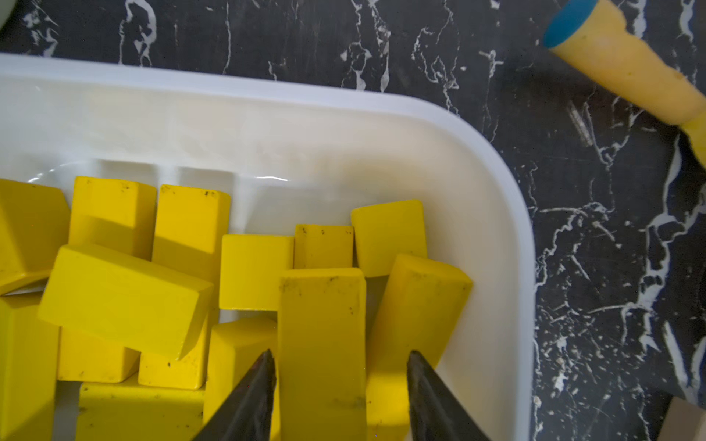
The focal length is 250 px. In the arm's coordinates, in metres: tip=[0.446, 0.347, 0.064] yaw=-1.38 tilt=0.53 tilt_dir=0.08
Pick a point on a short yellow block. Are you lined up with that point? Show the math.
Short yellow block: pixel (322, 307)
Spot straight below the gripper: (344, 364)
Gap right in the picture: about -0.009 m
Gap up in the picture: about 0.023 m
Picture right, in the arm's axes = (cos(yaw), sin(yaw)) = (cos(-1.38), sin(-1.38)) = (0.190, -0.982)
Picture up, in the arm's axes = (-sin(yaw), cos(yaw)) = (0.982, 0.190)
Move = gap right * picture right + gap up * picture up = -0.009 * (0.190, -0.982) + 0.023 * (0.982, 0.190) = (0.021, 0.013) m
Target = tip + move = (0.446, 0.347) + (0.021, 0.013) = (0.467, 0.360) m
Distance to move = sqrt(0.021^2 + 0.013^2) = 0.025 m
Lined up (within 0.02 m)? 0.025 >= 0.02, so no
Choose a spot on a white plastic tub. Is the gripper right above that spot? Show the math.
White plastic tub: pixel (310, 152)
Spot straight below the gripper: (344, 364)
Gap right in the picture: about -0.015 m
Gap up in the picture: about 0.081 m
Picture right, in the arm's axes = (cos(yaw), sin(yaw)) = (cos(-1.38), sin(-1.38)) = (0.190, -0.982)
Picture up, in the arm's axes = (-sin(yaw), cos(yaw)) = (0.982, 0.190)
Move = gap right * picture right + gap up * picture up = -0.015 * (0.190, -0.982) + 0.081 * (0.982, 0.190) = (0.077, 0.030) m
Target = tip + move = (0.446, 0.347) + (0.077, 0.030) = (0.523, 0.377) m
Distance to move = sqrt(0.077^2 + 0.030^2) = 0.083 m
Lined up (within 0.02 m)? 0.083 >= 0.02, so no
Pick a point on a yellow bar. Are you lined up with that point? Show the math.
Yellow bar: pixel (192, 210)
Spot straight below the gripper: (344, 364)
Gap right in the picture: about -0.072 m
Gap up in the picture: about 0.058 m
Picture right, in the arm's axes = (cos(yaw), sin(yaw)) = (cos(-1.38), sin(-1.38)) = (0.190, -0.982)
Picture up, in the arm's axes = (-sin(yaw), cos(yaw)) = (0.982, 0.190)
Move = gap right * picture right + gap up * picture up = -0.072 * (0.190, -0.982) + 0.058 * (0.982, 0.190) = (0.043, 0.082) m
Target = tip + move = (0.446, 0.347) + (0.043, 0.082) = (0.489, 0.429) m
Distance to move = sqrt(0.043^2 + 0.082^2) = 0.093 m
Lined up (within 0.02 m)? 0.093 >= 0.02, so no
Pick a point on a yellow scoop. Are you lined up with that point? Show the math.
Yellow scoop: pixel (587, 35)
Spot straight below the gripper: (344, 364)
Gap right in the picture: about 0.121 m
Gap up in the picture: about 0.141 m
Picture right, in the arm's axes = (cos(yaw), sin(yaw)) = (cos(-1.38), sin(-1.38)) = (0.190, -0.982)
Picture up, in the arm's axes = (-sin(yaw), cos(yaw)) = (0.982, 0.190)
Move = gap right * picture right + gap up * picture up = 0.121 * (0.190, -0.982) + 0.141 * (0.982, 0.190) = (0.161, -0.092) m
Target = tip + move = (0.446, 0.347) + (0.161, -0.092) = (0.607, 0.255) m
Distance to move = sqrt(0.161^2 + (-0.092)^2) = 0.185 m
Lined up (within 0.02 m)? 0.185 >= 0.02, so no
